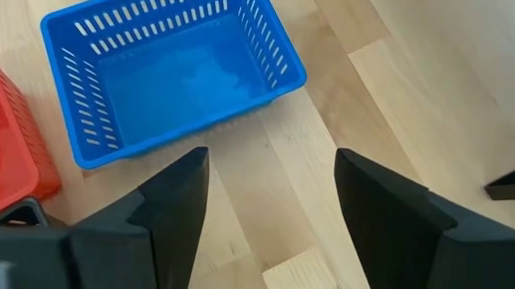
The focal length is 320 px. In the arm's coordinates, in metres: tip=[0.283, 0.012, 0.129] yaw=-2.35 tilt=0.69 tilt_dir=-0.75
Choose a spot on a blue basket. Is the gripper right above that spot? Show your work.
Blue basket: pixel (173, 56)
Where the gripper would land: (260, 195)
Gap right in the image ≈ -0.072 m
Gap up in the image ≈ 0.113 m
Image right, in the arm's axes = (cos(yaw), sin(yaw)) = (cos(-2.35), sin(-2.35)) = (-0.703, -0.711)
Image up, in the arm's axes = (-sin(yaw), cos(yaw)) = (0.711, -0.703)
Move = gap right * image right + gap up * image up = -0.072 * (-0.703, -0.711) + 0.113 * (0.711, -0.703) = (0.131, -0.028) m
Target = tip + move = (0.283, 0.012) + (0.131, -0.028) = (0.414, -0.016) m
Distance to move = sqrt(0.131^2 + (-0.028)^2) = 0.134 m
Lined up (within 0.02 m)? 0.134 >= 0.02, so no
